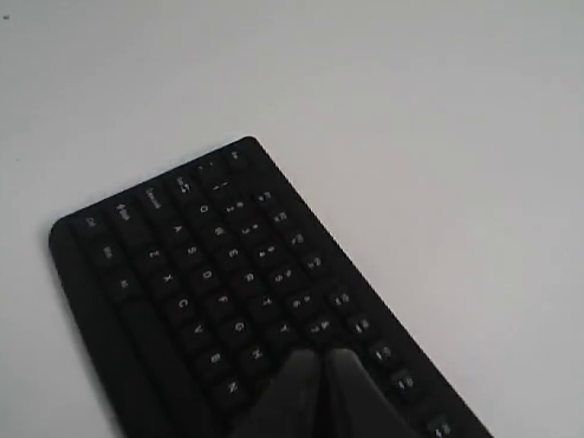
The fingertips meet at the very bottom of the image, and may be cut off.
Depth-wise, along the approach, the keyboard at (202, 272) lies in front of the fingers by 20.0 centimeters.
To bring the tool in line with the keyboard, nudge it left.
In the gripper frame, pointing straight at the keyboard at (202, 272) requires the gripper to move down.
